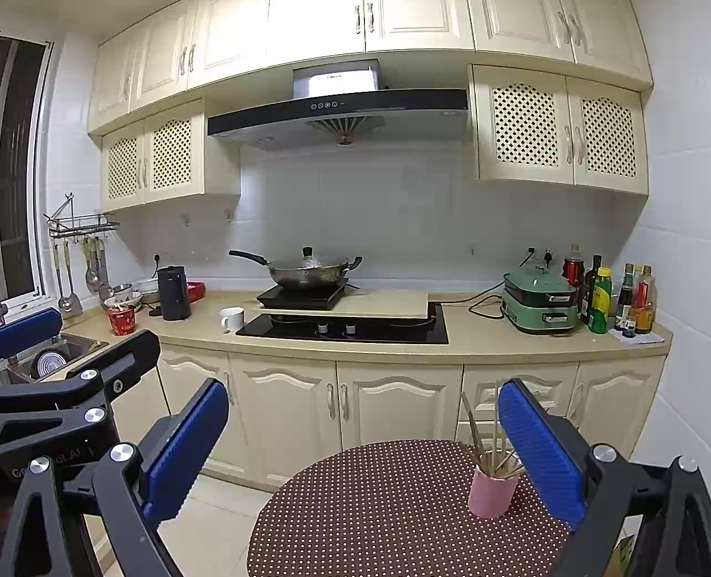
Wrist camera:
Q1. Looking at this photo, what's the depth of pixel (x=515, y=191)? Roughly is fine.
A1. 1.34 meters

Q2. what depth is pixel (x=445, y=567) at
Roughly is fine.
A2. 0.38 meters

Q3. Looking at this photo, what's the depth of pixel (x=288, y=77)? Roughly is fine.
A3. 1.11 meters

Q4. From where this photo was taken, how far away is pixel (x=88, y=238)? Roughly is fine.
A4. 1.34 meters

